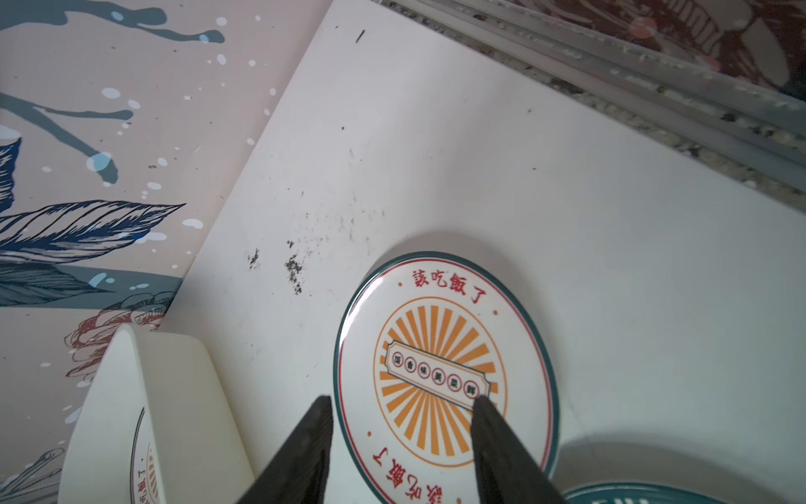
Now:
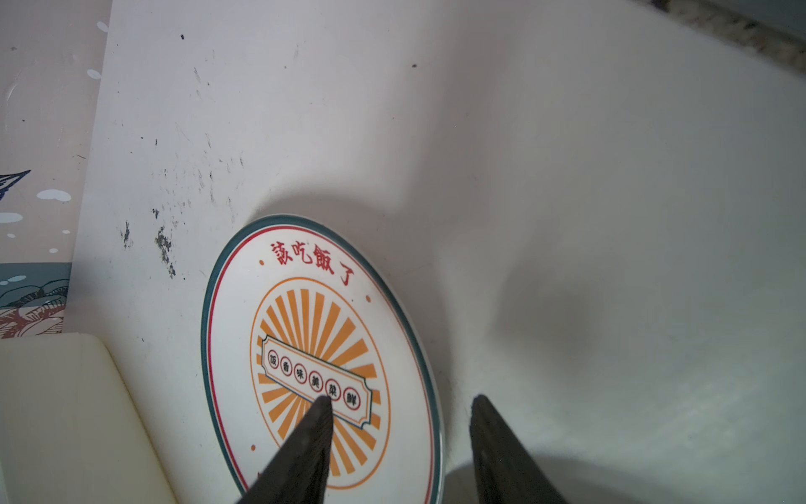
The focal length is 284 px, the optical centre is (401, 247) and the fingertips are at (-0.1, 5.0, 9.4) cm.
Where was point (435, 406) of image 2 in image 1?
[556, 393]
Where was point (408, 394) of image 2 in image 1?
[527, 384]
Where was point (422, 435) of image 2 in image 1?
[540, 415]
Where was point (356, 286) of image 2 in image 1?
[485, 303]
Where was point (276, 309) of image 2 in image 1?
[405, 320]
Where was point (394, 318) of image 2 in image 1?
[522, 326]
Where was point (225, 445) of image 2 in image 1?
[346, 431]
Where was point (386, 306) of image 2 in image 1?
[515, 317]
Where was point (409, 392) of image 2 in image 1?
[529, 383]
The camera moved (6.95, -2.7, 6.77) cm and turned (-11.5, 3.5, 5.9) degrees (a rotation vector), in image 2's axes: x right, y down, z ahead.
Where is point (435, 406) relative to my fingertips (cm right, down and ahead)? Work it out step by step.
Same point in image 1: (556, 393)
Lens distortion: small
With the camera's turn undone = (556, 393) rotated by (11.5, -3.5, -5.9) degrees = (534, 310)
Disparity in x = 534 − 435 = 99 px
Pixels from centre = 534 − 401 = 133 px
Depth = (focal length × move right − pixels from centre × move ahead) ÷ disparity = (284 × 6.95 − 133 × 6.77) ÷ 99 = (1973.8 − 900.41) ÷ 99 = 1073.39 ÷ 99 = 10.8 cm
Right of the camera ≈ 1.3 cm
Down from the camera ≈ 5.7 cm
Offset = (right, down, depth) − fingertips = (1.3, 5.7, 10.8) − (-0.1, 5.0, 9.4) = (1.4, 0.7, 1.4) cm
Between the fingers? maybe
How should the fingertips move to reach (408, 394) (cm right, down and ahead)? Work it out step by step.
Same point in image 1: (527, 384)
Lens distortion: small
With the camera's turn undone = (527, 384) rotated by (11.5, -3.5, -5.9) degrees = (509, 306)
Disparity in x = 509 − 408 = 101 px
Pixels from centre = 509 − 401 = 108 px
Depth = (focal length × move right − pixels from centre × move ahead) ÷ disparity = (284 × 6.95 − 108 × 6.77) ÷ 101 = (1973.8 − 731.16) ÷ 101 = 1242.64 ÷ 101 = 12.3 cm
Right of the camera ≈ 0.3 cm
Down from the camera ≈ 5.9 cm
Offset = (right, down, depth) − fingertips = (0.3, 5.9, 12.3) − (-0.1, 5.0, 9.4) = (0.4, 0.9, 2.9) cm
Between the fingers? no
